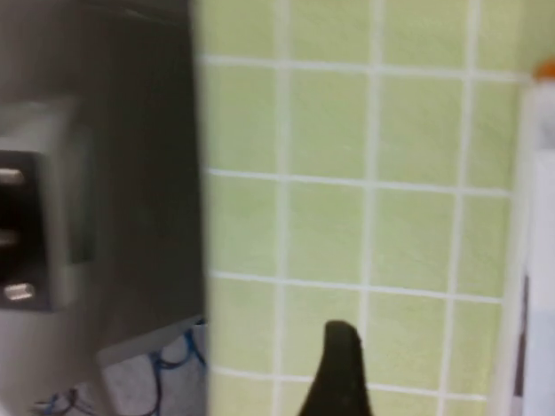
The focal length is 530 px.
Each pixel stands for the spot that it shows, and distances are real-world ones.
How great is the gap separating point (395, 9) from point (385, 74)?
0.032 metres

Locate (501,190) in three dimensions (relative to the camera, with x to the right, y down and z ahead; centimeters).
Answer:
(11.3, -0.9, 27.6)

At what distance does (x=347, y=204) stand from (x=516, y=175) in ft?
0.279

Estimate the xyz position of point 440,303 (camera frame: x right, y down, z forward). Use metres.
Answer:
(0.086, 0.051, 0.285)

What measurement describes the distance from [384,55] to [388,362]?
16.2 centimetres

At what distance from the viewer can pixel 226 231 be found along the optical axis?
29.1cm

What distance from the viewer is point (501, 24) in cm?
26.7

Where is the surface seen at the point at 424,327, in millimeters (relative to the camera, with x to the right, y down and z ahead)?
(78, 64, 287)

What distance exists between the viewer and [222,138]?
0.285 m

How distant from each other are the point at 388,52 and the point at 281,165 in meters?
0.078

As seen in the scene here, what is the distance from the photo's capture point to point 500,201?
0.276 meters

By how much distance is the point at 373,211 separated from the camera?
0.925 ft

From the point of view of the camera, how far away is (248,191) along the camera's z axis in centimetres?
28.7

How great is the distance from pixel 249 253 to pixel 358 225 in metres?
0.061

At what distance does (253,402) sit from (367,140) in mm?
159

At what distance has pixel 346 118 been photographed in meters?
0.278

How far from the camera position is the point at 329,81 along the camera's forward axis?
0.908 ft

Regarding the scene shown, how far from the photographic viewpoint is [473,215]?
0.278 metres
